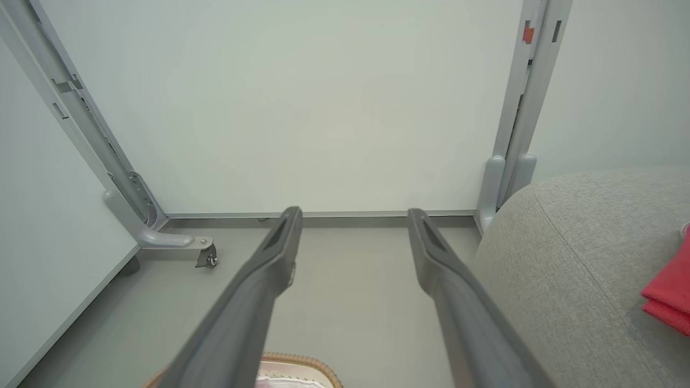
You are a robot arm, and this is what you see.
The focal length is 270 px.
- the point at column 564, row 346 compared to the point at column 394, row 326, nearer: The point at column 564, row 346.
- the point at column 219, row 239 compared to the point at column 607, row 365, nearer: The point at column 607, row 365.
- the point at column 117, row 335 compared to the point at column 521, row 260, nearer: The point at column 521, row 260.
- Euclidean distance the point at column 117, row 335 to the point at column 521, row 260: 85.1 cm.
